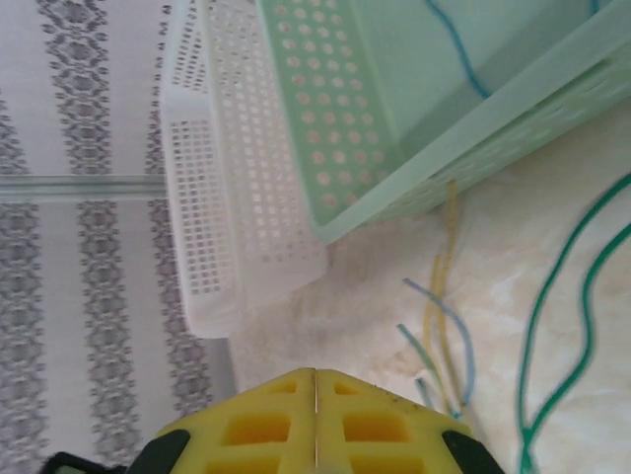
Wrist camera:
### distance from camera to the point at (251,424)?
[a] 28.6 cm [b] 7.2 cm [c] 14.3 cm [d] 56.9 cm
[b]

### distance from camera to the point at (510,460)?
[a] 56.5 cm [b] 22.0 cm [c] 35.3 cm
[b]

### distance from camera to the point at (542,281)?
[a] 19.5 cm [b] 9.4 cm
[a]

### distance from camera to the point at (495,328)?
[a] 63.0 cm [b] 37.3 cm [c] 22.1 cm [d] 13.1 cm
[c]

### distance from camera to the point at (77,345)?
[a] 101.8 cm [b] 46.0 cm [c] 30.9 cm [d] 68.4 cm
[d]

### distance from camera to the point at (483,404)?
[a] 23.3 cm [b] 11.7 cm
[a]

